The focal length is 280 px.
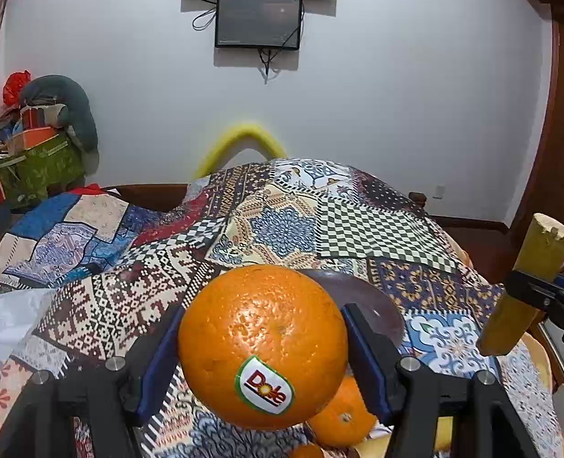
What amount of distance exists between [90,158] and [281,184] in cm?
138.5

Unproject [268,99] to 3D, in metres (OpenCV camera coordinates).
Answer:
(-0.062, -0.646, 1.290)

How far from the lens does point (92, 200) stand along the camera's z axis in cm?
78.2

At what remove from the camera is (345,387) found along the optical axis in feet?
0.638

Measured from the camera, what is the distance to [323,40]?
1135mm

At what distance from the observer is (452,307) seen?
1.131ft

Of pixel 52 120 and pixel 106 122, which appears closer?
pixel 52 120

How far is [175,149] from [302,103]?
2.323ft

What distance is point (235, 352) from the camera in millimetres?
77

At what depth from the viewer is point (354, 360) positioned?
0.089 metres

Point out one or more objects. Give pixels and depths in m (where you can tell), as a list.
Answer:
- large orange (264, 348): 0.077 m
- dark purple plate (359, 303)
- patchwork bedspread (155, 271): 0.327 m

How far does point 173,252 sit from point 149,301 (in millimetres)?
98

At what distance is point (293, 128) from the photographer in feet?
4.527

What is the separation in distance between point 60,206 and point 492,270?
2.221 meters

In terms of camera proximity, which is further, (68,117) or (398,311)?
(68,117)

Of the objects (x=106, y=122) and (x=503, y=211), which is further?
(x=503, y=211)

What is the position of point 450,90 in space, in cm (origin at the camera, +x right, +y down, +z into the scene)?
(100.1, -81.0, 126.9)

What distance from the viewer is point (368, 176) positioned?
0.699m
